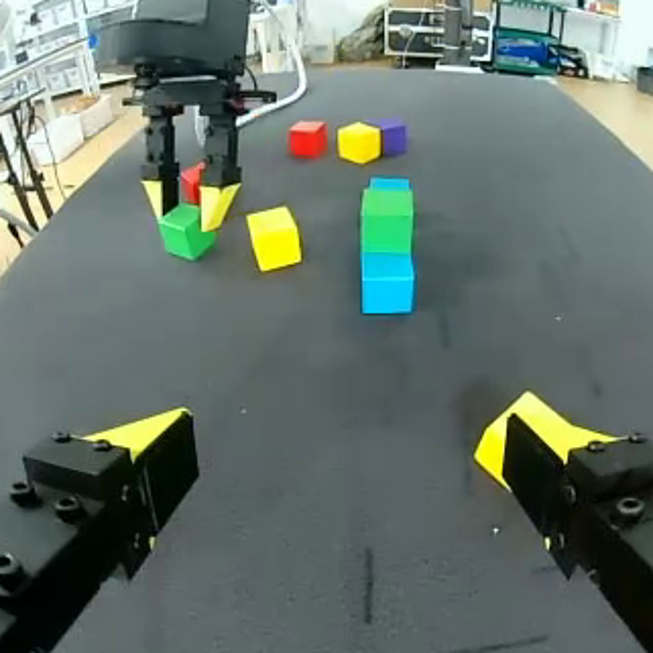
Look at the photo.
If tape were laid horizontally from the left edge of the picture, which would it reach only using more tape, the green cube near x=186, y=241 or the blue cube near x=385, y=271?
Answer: the blue cube
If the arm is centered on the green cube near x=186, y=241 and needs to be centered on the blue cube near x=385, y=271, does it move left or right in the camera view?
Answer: right
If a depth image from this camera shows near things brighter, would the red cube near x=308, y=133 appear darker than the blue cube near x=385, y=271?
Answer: yes
